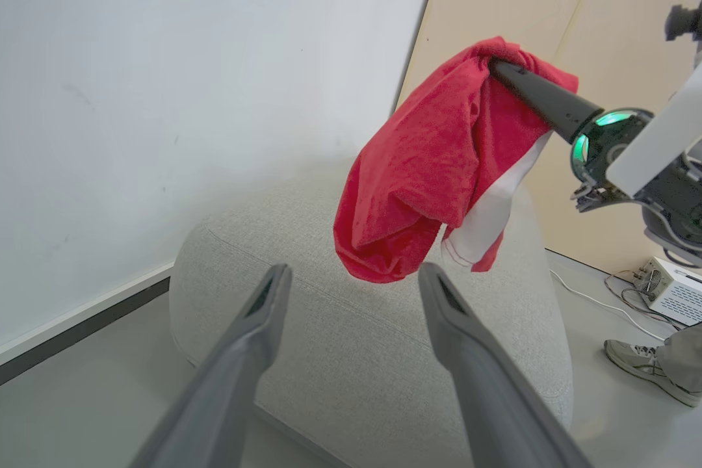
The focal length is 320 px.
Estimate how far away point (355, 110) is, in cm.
122.3
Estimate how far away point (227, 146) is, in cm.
72.6
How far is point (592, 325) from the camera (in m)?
1.113
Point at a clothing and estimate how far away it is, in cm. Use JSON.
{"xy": [445, 161], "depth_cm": 21.8}
